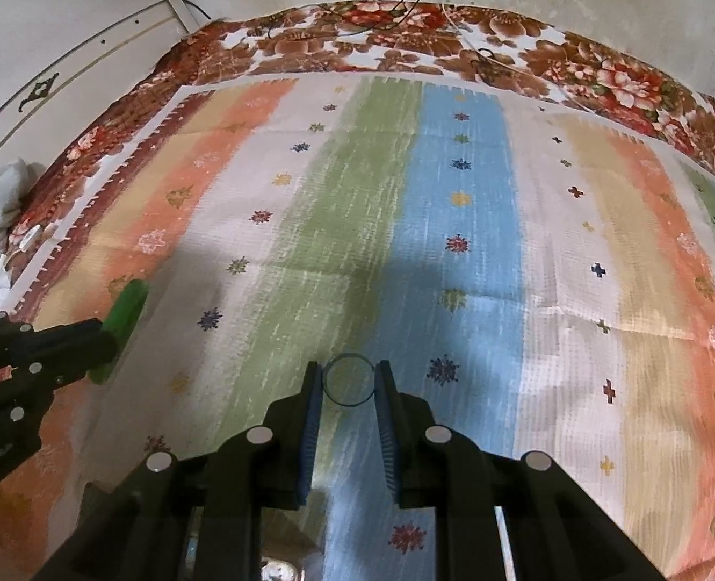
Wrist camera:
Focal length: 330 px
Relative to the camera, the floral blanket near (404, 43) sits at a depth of 564 mm.
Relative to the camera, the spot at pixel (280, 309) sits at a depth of 259 mm.
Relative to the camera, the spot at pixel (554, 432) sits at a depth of 186 mm.
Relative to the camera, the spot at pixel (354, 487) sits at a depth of 184 mm.
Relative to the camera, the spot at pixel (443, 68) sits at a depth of 500 mm.
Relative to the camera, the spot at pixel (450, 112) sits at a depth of 407 mm.
